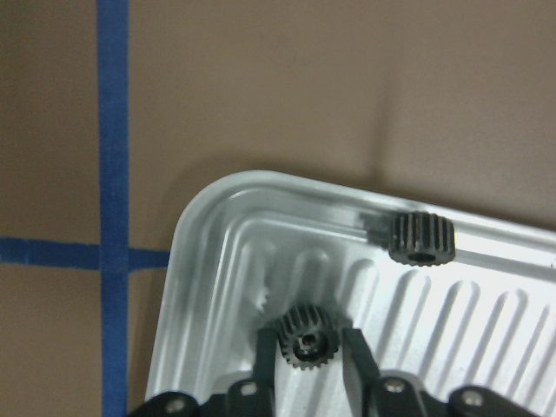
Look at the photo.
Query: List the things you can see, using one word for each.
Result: Tray, gears, tape, gripper, table
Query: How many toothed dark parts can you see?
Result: You can see two toothed dark parts.
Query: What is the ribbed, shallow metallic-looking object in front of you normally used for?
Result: Holding or carrying items
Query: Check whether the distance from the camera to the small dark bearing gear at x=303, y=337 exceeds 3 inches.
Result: Yep.
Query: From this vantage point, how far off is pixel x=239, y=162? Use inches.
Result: About 6 inches.
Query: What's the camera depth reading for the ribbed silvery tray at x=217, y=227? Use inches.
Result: About 6 inches.
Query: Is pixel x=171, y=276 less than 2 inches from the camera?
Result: Nope.
